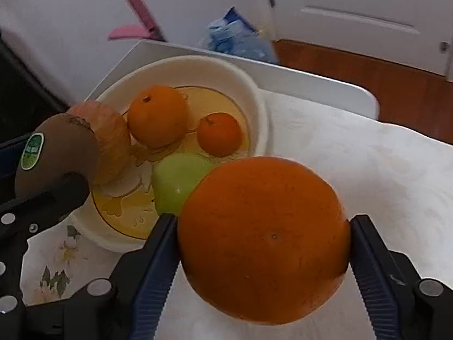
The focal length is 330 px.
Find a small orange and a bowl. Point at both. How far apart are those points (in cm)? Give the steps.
Small orange: at (220, 135), depth ≈ 25.8 cm
Bowl: at (187, 73), depth ≈ 32.4 cm
Gap in the image plane ≈ 7.5 cm
Depth gap = 32.4 - 25.8 = 6.6 cm
Total distance = √(gap in the image plane² + depth gap²) = √(7.5² + 6.6²) = 10.0 cm
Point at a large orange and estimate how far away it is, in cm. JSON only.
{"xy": [262, 231], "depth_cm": 9.7}
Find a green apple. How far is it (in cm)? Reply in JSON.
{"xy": [178, 174], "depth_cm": 21.8}
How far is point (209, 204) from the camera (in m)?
0.105
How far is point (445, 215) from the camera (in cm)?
21.1
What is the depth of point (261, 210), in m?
0.100
